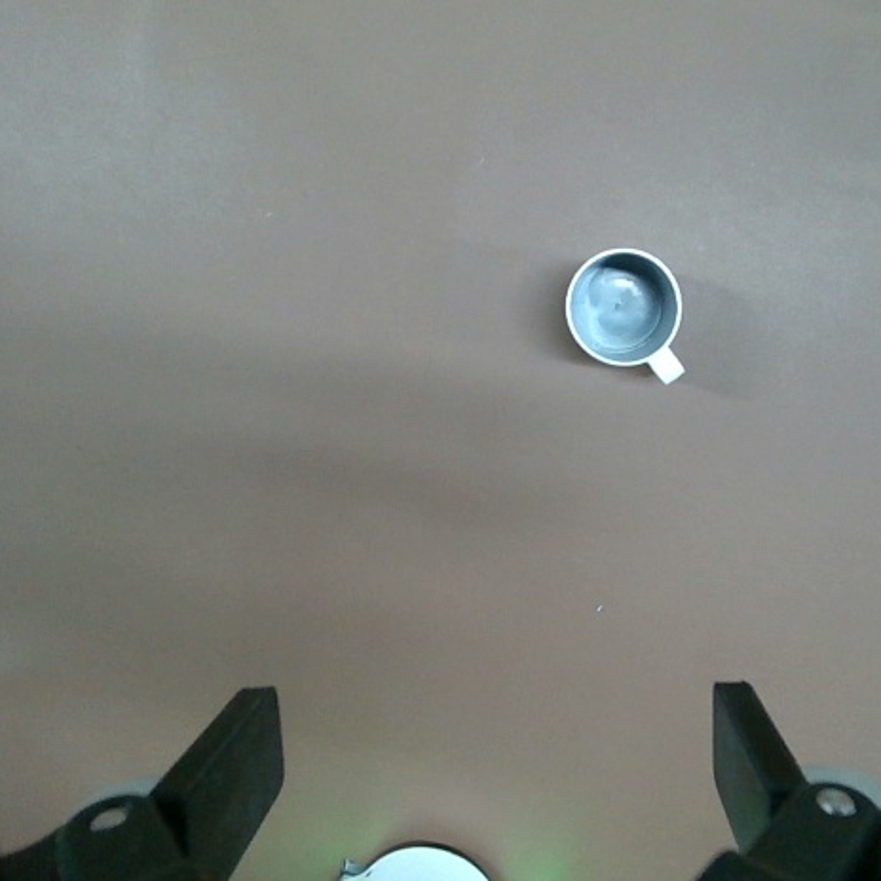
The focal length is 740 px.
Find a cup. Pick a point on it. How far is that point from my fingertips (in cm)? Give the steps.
Where the fingertips would meet: pixel (499, 695), depth ≈ 16.4 cm
Cup: pixel (625, 297), depth ≈ 61.7 cm
Ahead = object depth − fingertip depth = 61.7 − 16.4 = 45.3 cm
Right of the fingertips ≈ 7.6 cm
Down from the fingertips ≈ -17.0 cm
Total distance = √(ahead² + right² + down²) = √(45.3² + 7.6² + (-17.0)²) = 49.0 cm
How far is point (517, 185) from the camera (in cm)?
61.1
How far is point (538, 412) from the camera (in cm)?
64.4
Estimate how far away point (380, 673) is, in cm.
69.9
